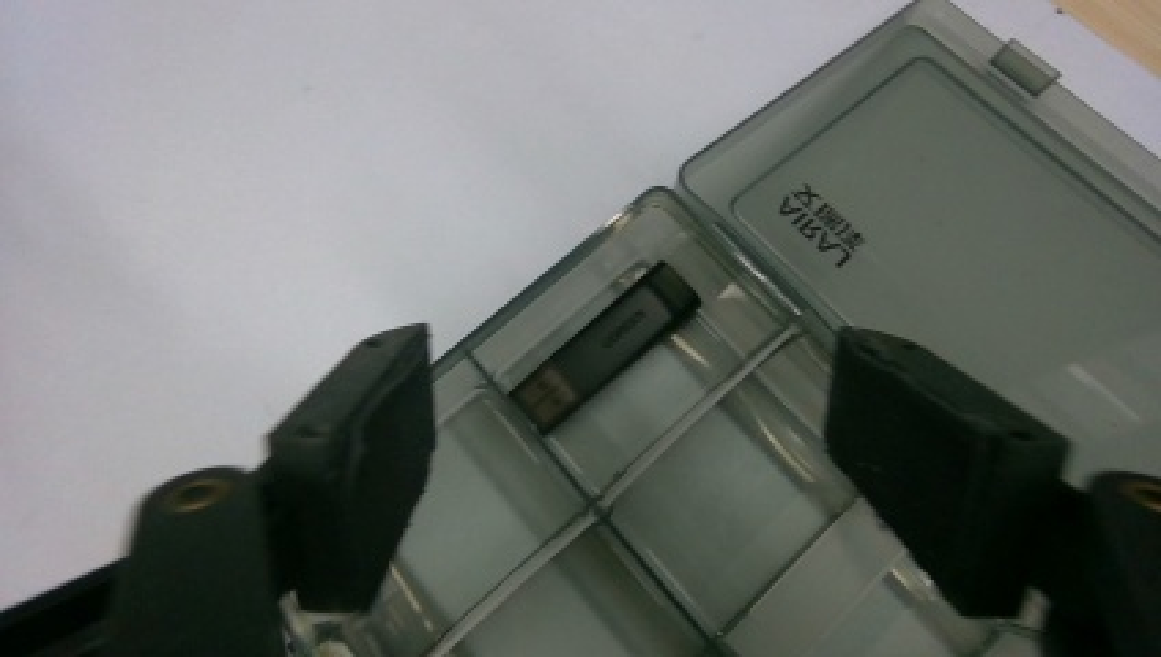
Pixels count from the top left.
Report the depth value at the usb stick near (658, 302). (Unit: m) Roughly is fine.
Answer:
about 0.17 m
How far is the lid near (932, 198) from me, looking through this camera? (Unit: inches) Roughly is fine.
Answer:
about 7 in
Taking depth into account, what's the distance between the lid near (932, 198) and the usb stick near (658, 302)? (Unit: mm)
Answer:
about 96 mm
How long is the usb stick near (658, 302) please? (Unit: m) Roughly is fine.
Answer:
about 0.06 m
